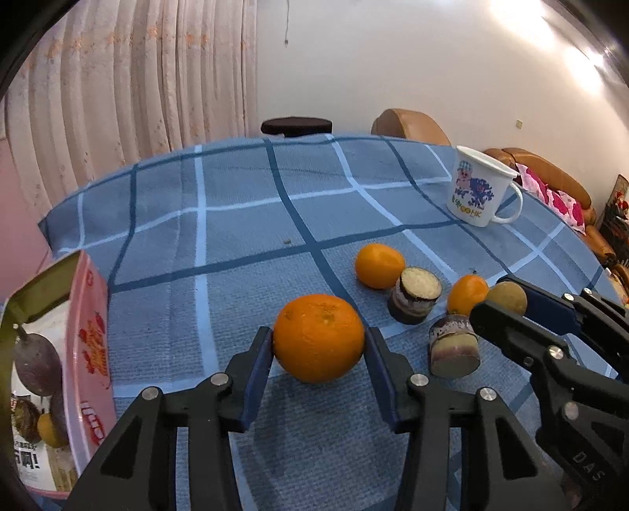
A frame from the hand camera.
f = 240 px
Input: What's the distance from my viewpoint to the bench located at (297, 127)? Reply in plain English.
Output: That's 169.9 cm.
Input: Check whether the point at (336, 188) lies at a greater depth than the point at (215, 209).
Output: Yes.
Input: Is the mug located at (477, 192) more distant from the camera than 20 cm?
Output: Yes.
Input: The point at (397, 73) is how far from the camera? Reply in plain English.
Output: Estimated at 166.4 cm.
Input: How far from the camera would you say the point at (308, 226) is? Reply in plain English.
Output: The camera is 25.1 cm from the point at (308, 226).
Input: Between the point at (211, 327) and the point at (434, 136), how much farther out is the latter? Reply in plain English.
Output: Approximately 92.7 cm.
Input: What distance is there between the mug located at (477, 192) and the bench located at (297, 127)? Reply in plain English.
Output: Approximately 182.1 cm.
